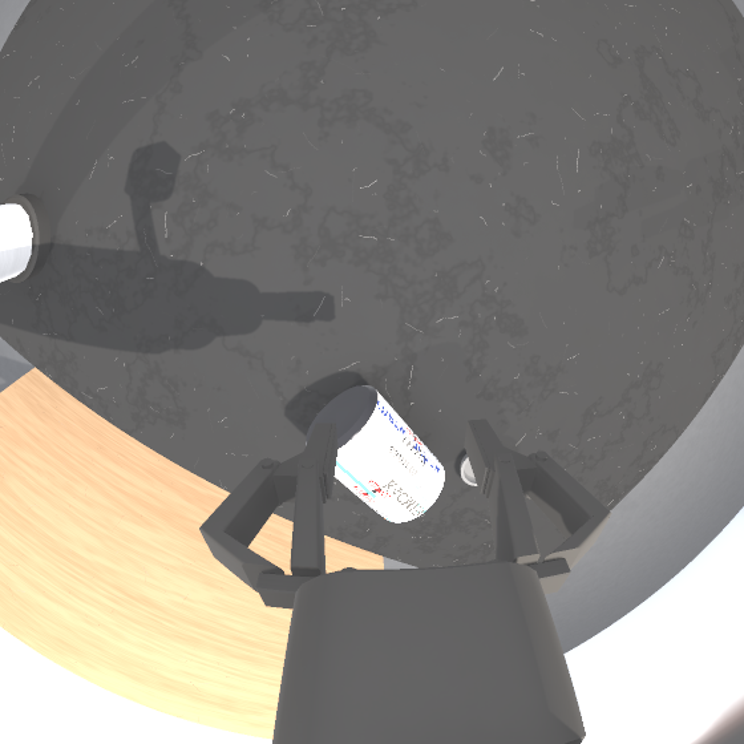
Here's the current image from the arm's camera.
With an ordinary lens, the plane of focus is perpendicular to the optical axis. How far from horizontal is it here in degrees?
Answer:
26 degrees.
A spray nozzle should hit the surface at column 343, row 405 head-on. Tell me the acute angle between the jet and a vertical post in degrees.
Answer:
90 degrees.
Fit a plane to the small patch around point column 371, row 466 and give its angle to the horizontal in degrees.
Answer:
9 degrees.
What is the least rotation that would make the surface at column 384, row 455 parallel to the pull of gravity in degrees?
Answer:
59 degrees.
